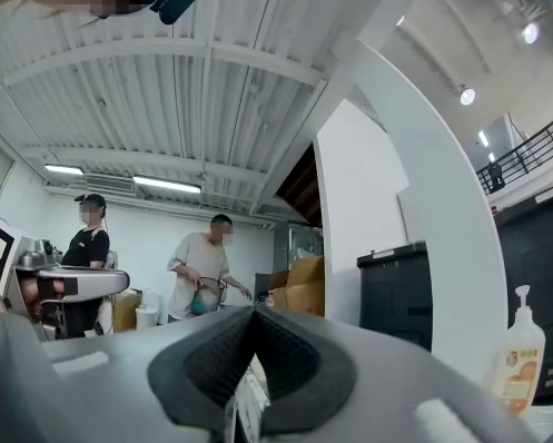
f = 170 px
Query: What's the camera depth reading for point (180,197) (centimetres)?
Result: 361 cm
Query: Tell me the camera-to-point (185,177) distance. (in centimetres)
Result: 289 cm
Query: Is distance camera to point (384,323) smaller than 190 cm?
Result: yep
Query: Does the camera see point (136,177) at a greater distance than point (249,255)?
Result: nope
